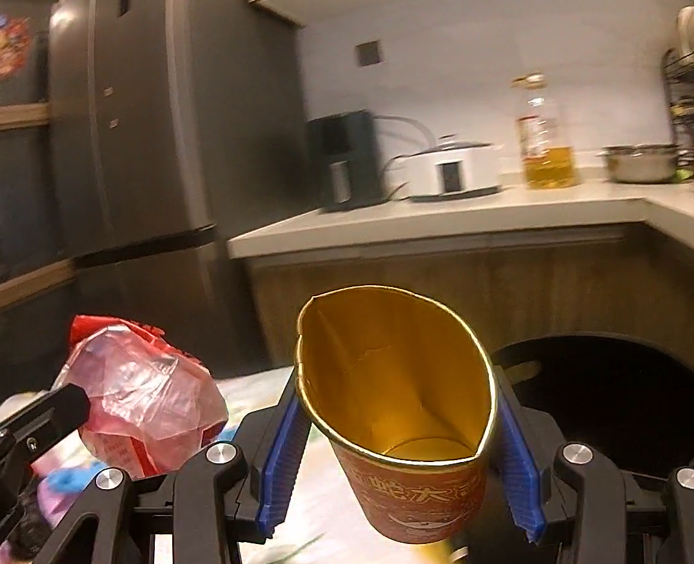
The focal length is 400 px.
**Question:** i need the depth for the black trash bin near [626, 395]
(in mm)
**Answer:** 317 mm

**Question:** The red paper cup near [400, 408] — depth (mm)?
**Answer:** 152 mm

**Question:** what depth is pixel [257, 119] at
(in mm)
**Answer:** 1132 mm

